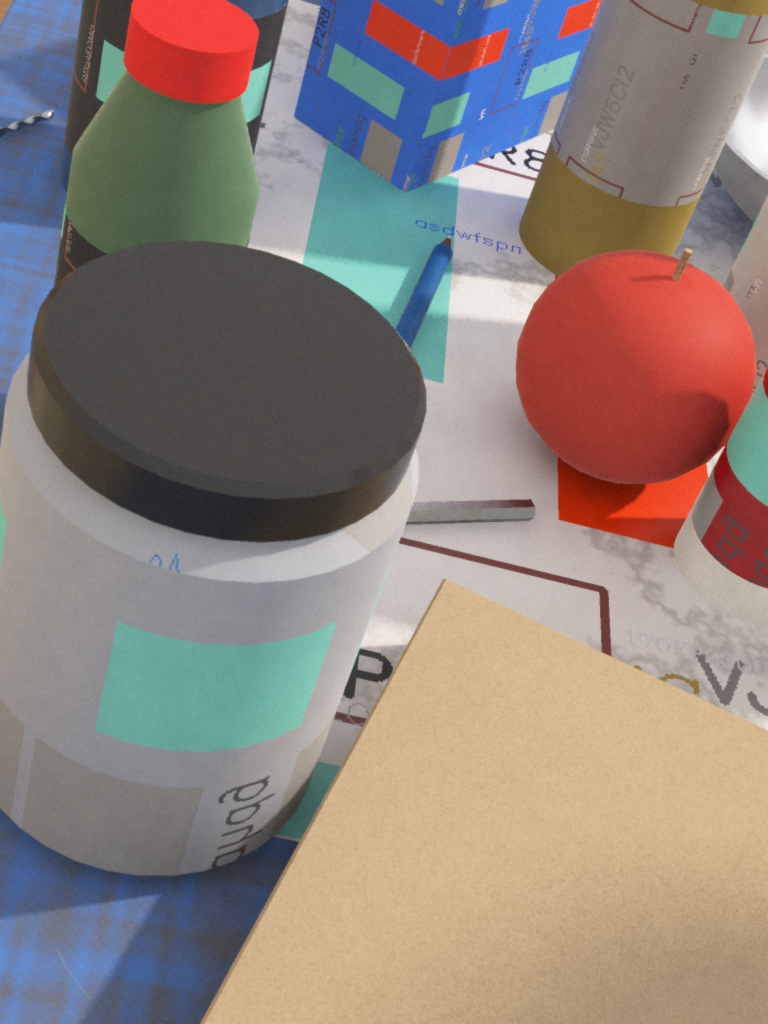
- Where along the depth axis is the jar at (191,546), counting from the camera?
Options: 27.7cm | 40.6cm
- 27.7cm
- Given the surface at (681,95) and the surface at (84,827), return the one closer to the camera.
Options: the surface at (681,95) | the surface at (84,827)
- the surface at (84,827)
- Distance of the jar at (191,546) relative to the surface at (655,660)?
Options: 20.3cm | 9.3cm | 4.3cm
- 20.3cm
- how much deeper in the frame is the surface at (712,603) than the surface at (162,260)
Options: 15.5cm | 25.2cm
- 15.5cm
